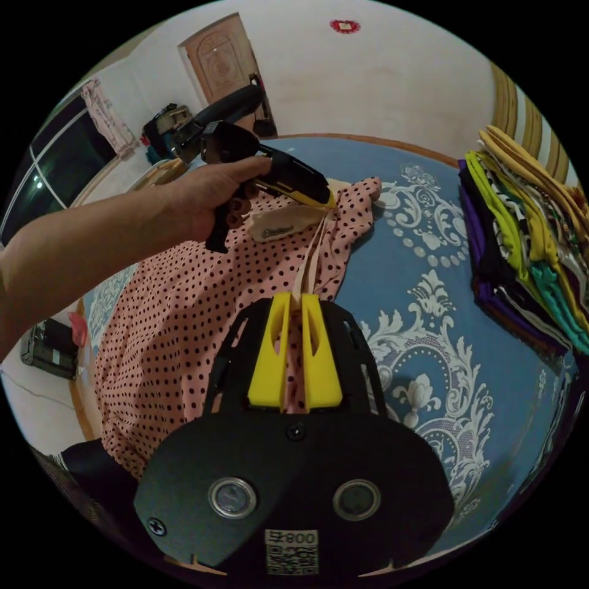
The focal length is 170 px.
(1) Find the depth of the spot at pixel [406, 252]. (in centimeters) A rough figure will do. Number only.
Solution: 30
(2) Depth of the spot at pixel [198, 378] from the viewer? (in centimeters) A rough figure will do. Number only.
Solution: 27
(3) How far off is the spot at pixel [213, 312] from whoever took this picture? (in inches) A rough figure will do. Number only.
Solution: 13
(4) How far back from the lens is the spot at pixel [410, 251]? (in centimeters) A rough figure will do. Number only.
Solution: 30
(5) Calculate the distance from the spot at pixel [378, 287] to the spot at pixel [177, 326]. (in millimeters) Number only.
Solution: 411
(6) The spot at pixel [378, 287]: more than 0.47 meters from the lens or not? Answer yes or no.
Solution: No.
